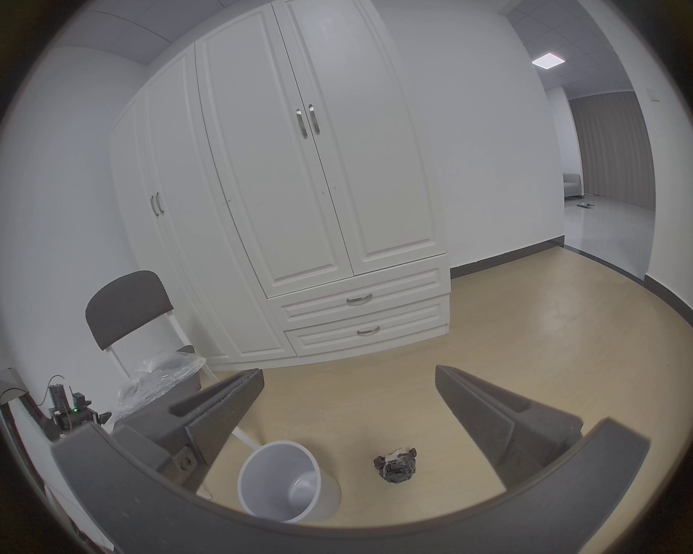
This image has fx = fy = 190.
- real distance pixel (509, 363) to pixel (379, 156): 97.1 cm.
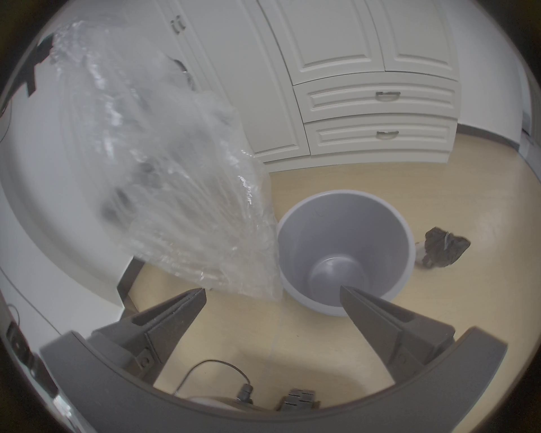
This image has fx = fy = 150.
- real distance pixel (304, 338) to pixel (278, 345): 7.4 cm.
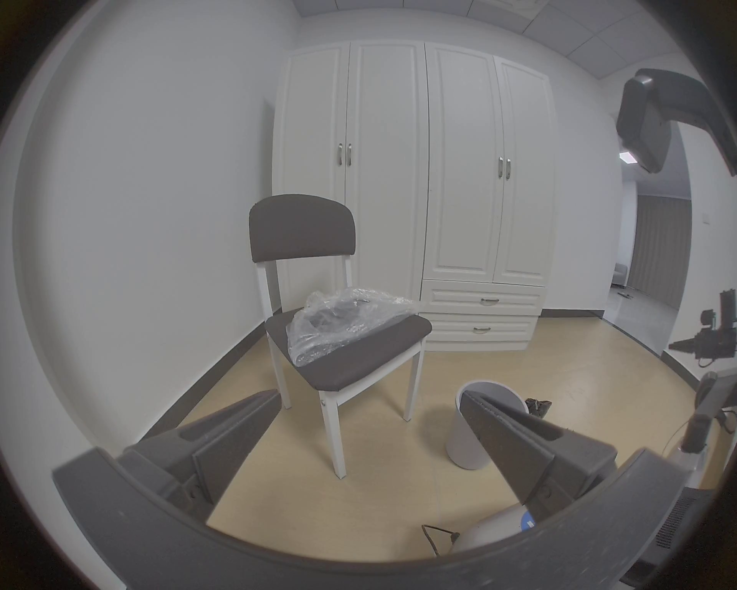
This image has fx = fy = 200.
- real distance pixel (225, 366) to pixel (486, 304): 145.7 cm.
